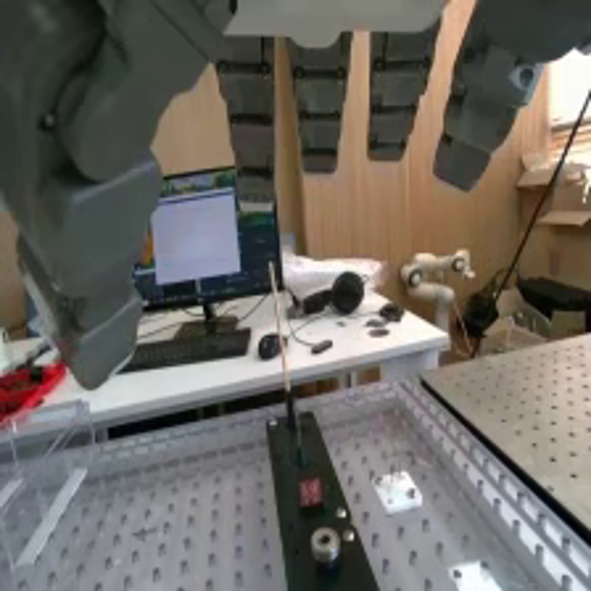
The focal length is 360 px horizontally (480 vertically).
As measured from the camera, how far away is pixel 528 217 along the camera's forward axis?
9.878ft

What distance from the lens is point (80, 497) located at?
0.427 meters

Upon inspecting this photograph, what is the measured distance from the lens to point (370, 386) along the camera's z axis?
578 millimetres

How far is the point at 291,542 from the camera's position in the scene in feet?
1.055

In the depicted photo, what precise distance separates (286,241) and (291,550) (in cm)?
251.4

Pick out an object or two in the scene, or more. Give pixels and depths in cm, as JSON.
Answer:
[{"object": "monitor", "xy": [199, 238], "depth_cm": 115.6}, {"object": "keyboard", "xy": [191, 346], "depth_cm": 103.8}, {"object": "mouse", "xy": [270, 346], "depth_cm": 92.9}]

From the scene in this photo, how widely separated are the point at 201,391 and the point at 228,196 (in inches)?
20.55

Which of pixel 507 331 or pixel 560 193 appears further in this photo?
pixel 560 193

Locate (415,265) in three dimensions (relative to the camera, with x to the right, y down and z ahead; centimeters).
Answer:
(86.9, -16.5, 270.5)

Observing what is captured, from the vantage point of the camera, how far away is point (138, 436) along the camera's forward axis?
53.4 cm

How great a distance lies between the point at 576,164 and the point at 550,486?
10.365 feet

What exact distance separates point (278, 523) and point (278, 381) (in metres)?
0.497

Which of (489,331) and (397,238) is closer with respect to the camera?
(489,331)

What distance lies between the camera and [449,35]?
2.808 m

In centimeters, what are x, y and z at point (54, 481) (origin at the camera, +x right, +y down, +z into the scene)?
(-27.0, 15.6, 39.5)

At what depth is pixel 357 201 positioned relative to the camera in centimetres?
273.2

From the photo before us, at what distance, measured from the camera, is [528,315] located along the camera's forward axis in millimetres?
2378

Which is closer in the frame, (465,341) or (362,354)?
(362,354)
